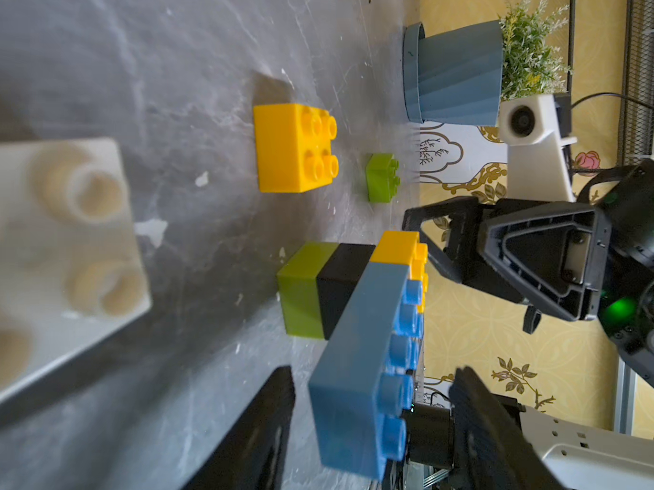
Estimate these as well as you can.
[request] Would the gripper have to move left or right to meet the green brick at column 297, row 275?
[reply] Left.
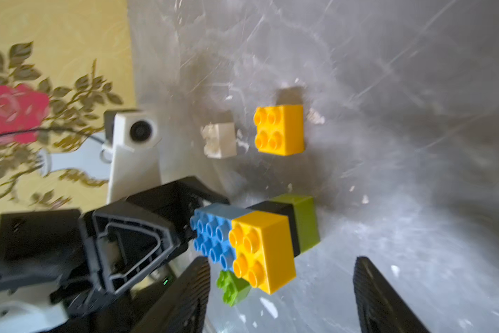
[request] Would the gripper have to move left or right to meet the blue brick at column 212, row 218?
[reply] Left.
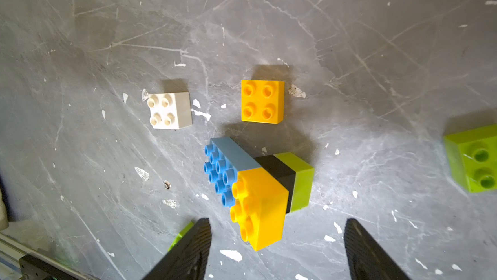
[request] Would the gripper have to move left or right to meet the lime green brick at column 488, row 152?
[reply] Right.
